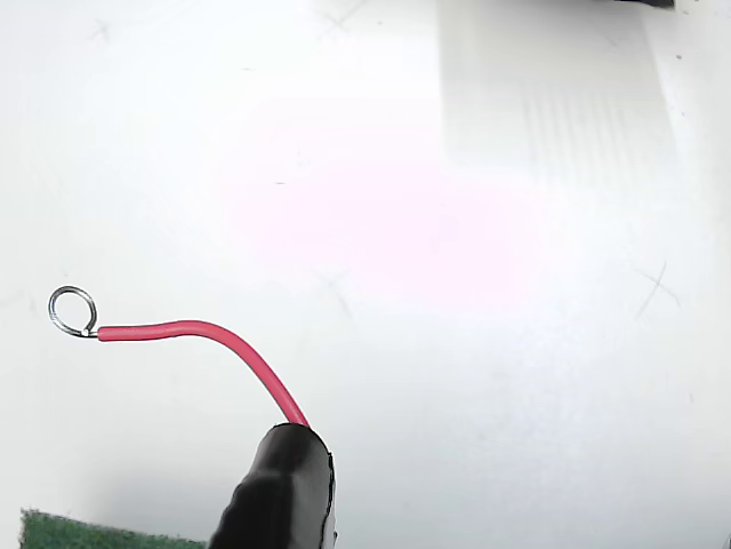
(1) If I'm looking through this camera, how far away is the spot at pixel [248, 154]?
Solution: 0.269 m
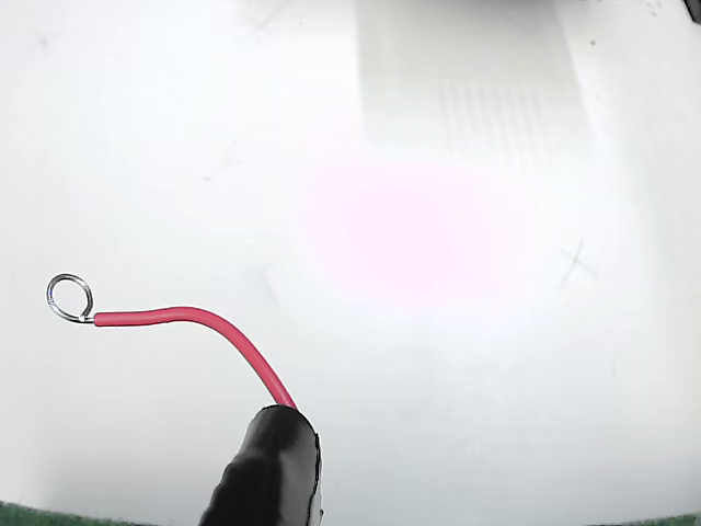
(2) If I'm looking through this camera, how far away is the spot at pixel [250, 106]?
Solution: 0.275 m
